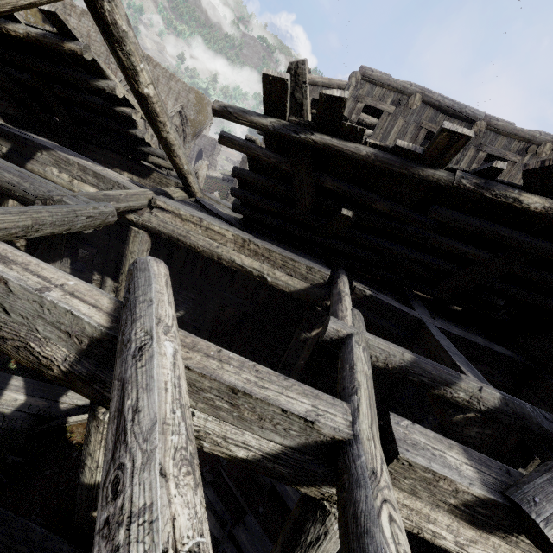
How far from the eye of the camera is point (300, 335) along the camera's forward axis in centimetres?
671

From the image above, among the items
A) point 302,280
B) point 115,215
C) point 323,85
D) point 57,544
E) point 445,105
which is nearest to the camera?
point 57,544

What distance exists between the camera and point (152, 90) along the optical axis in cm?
475

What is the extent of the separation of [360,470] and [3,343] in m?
3.27

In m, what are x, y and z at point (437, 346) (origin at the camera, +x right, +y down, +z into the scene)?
(2.88, 1.26, 4.94)

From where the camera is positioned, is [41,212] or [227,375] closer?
[227,375]

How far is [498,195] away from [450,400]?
2.89 meters

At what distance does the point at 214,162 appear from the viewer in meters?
53.5

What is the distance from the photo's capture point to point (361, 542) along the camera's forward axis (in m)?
1.64

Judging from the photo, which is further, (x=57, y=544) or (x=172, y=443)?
(x=57, y=544)

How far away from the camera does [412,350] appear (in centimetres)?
566

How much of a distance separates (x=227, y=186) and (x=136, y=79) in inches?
1635

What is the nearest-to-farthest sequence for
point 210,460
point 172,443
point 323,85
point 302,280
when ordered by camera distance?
point 172,443
point 302,280
point 210,460
point 323,85

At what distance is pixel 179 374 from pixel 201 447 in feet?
4.15

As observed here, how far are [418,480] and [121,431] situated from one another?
2.44m

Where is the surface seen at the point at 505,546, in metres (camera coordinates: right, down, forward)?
(1.97, 2.33, 2.38)

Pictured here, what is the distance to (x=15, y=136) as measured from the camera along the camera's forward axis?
6422mm

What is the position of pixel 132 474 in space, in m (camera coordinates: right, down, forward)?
(-0.62, 0.86, 1.19)

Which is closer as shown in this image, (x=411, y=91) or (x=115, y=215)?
(x=115, y=215)

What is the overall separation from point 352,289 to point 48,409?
7425 mm

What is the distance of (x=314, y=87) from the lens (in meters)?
11.8

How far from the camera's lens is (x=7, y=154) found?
259 inches

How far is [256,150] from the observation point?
4848 mm
